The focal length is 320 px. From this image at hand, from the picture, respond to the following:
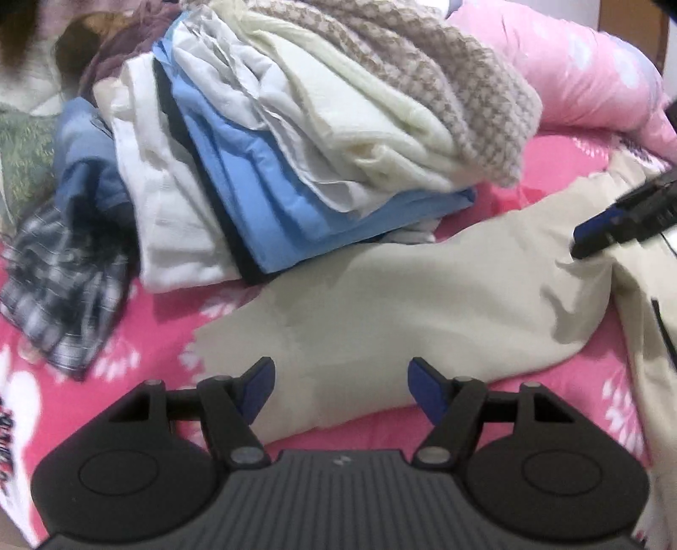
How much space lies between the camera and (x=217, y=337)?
0.780 ft

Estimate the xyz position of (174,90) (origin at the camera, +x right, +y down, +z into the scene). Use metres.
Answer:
(-0.115, -0.141, 0.166)

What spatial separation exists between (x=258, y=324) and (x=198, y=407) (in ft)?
0.520

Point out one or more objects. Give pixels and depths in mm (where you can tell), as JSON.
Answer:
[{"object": "plaid garment", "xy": [63, 292]}, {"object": "beige garment", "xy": [423, 305], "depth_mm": 239}]

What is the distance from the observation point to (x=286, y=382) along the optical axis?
0.692 feet

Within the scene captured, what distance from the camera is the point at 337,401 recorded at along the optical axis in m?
0.202

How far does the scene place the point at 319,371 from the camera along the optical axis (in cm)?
21.5

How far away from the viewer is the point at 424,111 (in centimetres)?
19.8

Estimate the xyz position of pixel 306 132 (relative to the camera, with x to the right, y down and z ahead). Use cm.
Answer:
(-2.1, -10.2, 18.4)

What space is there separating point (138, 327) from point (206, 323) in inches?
2.94

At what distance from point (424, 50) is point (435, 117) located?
5.9 centimetres

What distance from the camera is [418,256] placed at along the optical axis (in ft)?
0.828

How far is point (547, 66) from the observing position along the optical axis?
0.347 metres

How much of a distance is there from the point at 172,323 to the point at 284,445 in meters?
0.148

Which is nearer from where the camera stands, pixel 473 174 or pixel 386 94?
pixel 386 94

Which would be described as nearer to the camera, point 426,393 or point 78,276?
point 426,393

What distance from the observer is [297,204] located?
195 mm

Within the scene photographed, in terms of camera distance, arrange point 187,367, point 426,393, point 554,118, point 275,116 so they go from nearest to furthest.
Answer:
point 426,393, point 275,116, point 187,367, point 554,118
